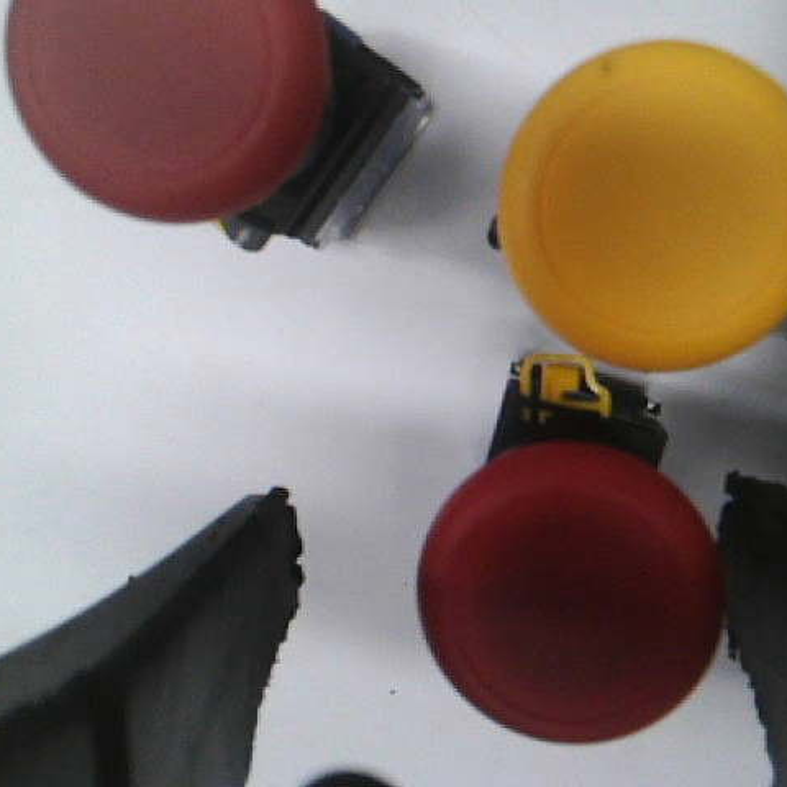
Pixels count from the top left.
Operator: need width of the yellow button at <664, 197>
No need to be exact. Reply in plain English.
Robot: For the yellow button at <664, 197>, the width is 0.04 m.
Operator: Tell me the distance between the red button at <176, 107> and the yellow button at <664, 197>. No need to be exact. Reply in plain English.
Robot: The distance from the red button at <176, 107> to the yellow button at <664, 197> is 0.06 m.
